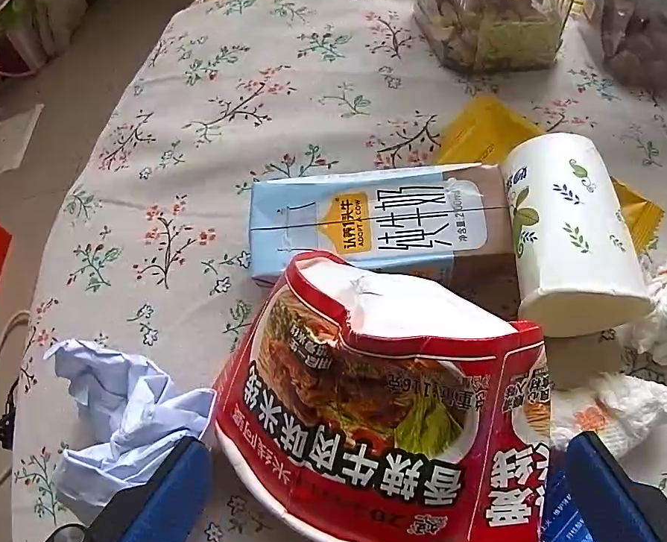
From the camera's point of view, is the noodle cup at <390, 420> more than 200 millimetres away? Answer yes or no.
no

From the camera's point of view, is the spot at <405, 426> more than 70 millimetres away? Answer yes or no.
yes

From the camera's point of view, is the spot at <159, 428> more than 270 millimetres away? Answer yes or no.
no

